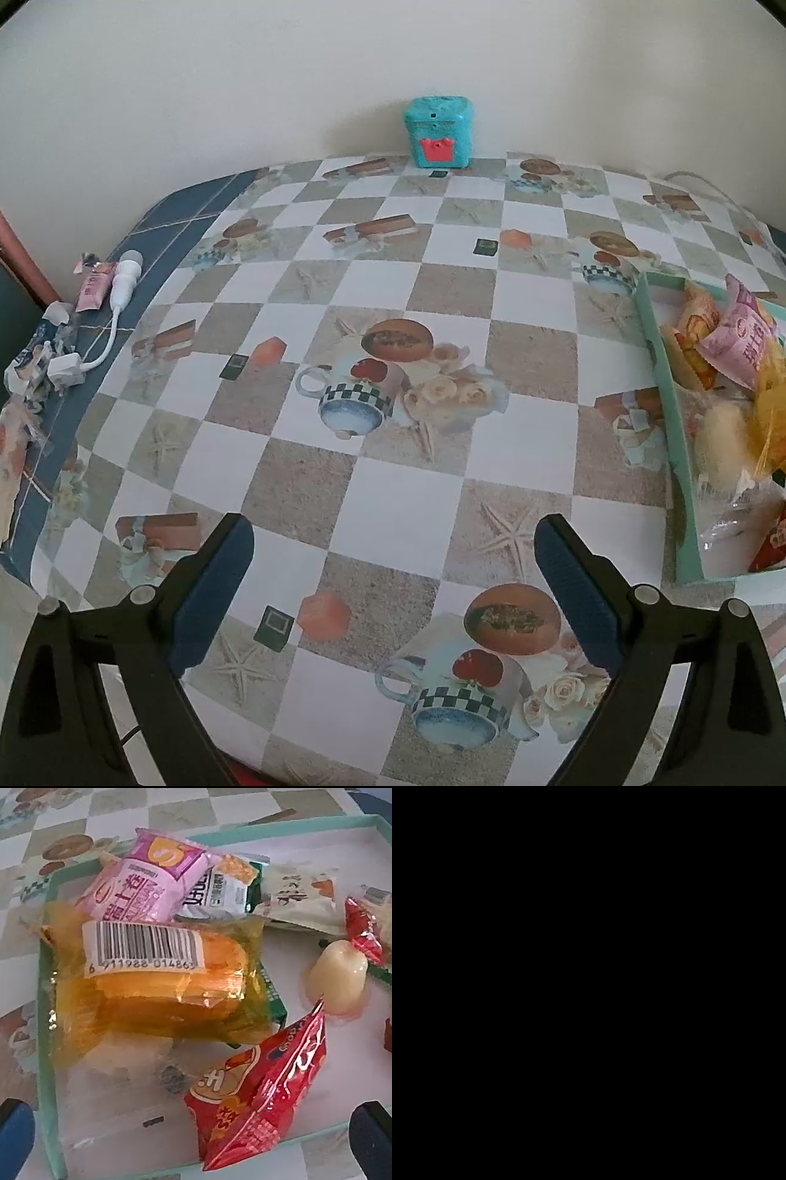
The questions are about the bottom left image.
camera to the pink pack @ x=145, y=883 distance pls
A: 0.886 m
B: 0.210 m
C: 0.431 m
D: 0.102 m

B

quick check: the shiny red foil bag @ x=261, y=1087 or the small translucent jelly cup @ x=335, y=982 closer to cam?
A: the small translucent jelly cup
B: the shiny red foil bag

B

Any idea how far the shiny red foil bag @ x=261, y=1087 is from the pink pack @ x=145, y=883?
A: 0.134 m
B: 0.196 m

A

